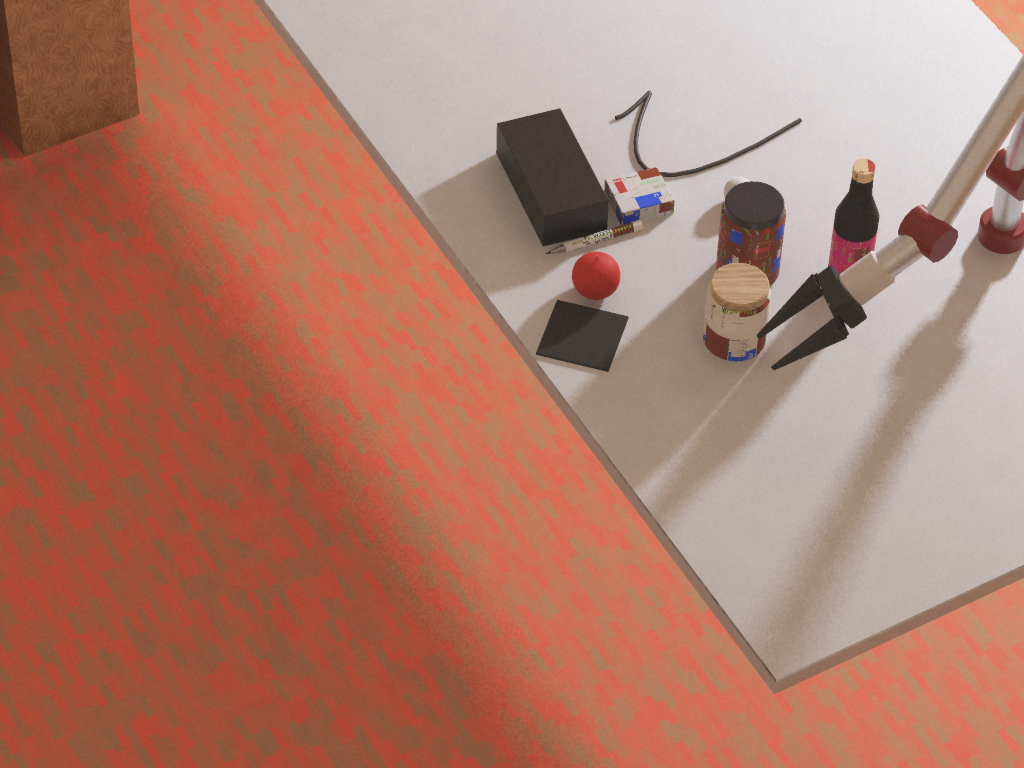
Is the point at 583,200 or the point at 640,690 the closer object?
the point at 583,200

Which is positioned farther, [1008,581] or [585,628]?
[585,628]

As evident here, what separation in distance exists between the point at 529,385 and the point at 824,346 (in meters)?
1.343

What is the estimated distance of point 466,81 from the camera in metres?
4.786

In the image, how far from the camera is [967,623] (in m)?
5.229

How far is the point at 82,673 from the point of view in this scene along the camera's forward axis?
5.132 meters

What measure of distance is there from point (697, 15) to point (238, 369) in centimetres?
112.3

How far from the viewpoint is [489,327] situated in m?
5.624

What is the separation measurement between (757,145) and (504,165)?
0.367 m

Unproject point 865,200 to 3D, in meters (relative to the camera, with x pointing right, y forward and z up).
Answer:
(0.473, 4.390, 0.246)

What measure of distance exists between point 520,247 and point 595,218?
11.2 centimetres

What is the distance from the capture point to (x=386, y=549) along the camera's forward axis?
208.82 inches

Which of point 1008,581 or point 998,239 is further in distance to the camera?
point 998,239

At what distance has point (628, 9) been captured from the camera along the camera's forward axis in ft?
16.056

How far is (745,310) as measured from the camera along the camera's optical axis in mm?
4360

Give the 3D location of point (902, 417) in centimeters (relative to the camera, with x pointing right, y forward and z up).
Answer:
(52.2, 438.0, -4.5)

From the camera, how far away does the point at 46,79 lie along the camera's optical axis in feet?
18.904
